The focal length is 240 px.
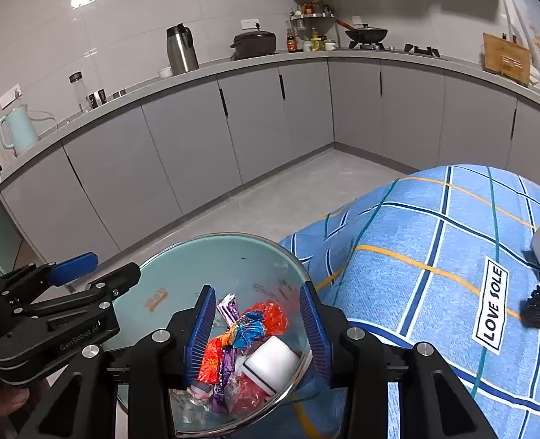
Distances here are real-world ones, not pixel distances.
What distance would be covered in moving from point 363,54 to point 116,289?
1604 mm

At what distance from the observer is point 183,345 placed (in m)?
0.072

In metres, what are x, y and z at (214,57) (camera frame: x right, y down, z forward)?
(-0.379, -1.186, 1.455)

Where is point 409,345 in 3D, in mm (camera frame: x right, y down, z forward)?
(96, 83, 128)

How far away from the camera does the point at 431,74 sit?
90.5cm

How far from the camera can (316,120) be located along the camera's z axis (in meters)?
1.564

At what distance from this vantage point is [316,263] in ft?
1.107

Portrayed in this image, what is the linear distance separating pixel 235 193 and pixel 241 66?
0.738 meters

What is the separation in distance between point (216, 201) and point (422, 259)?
1281 millimetres

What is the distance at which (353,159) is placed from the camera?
1.656 m

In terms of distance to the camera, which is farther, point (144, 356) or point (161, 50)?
point (161, 50)

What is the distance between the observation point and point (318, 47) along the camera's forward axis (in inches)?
57.12

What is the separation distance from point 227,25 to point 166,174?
1283 millimetres

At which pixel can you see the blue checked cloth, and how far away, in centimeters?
(416, 285), 16.6 centimeters

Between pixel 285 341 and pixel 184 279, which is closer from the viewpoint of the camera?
pixel 285 341

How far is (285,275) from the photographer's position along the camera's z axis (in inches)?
10.14

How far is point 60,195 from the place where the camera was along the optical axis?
77.1 cm

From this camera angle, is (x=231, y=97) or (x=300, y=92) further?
(x=300, y=92)
